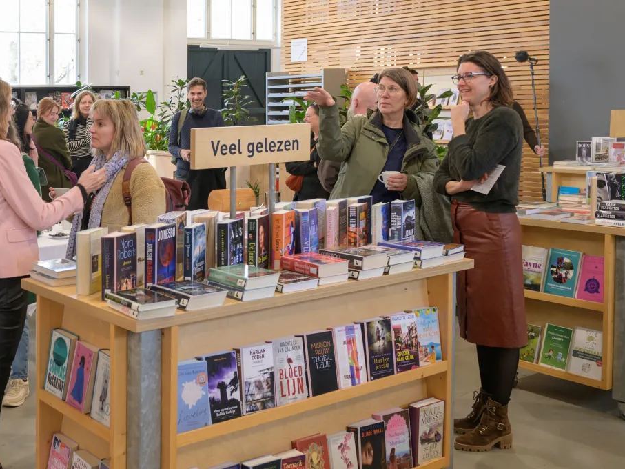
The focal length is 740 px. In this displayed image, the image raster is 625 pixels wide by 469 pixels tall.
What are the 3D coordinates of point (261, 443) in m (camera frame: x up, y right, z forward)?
(-0.77, -0.19, 2.72)

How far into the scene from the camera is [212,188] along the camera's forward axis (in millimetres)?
7536

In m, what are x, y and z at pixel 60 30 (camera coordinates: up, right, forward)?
(3.44, -4.25, 12.51)

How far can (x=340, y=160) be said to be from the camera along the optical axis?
144 inches

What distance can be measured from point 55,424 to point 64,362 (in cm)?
31

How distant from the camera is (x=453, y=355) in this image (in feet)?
10.8

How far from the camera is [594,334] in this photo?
426 cm

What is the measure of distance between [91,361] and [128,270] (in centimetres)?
36

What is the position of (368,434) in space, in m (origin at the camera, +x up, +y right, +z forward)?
(-0.80, 0.22, 2.97)

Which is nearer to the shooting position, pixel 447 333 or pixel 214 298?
pixel 214 298

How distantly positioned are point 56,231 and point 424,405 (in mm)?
2771

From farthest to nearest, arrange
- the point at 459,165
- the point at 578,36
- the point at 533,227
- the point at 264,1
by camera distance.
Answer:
the point at 264,1 → the point at 578,36 → the point at 533,227 → the point at 459,165

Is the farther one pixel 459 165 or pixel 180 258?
pixel 459 165

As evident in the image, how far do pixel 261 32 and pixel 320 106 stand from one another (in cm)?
1209

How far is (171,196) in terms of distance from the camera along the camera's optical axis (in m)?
3.75

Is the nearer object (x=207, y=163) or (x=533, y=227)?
(x=207, y=163)

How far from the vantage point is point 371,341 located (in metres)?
2.96

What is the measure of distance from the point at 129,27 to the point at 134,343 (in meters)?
11.2

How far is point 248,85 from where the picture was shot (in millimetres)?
14675

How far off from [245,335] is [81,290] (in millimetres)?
588

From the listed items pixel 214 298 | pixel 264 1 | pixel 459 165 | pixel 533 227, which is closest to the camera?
pixel 214 298

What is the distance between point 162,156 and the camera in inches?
357

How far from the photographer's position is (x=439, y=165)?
3913 millimetres
